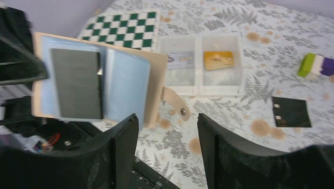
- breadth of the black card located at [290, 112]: 8.5 cm
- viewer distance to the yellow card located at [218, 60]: 53.5 cm
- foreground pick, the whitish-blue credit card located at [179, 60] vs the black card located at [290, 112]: The black card
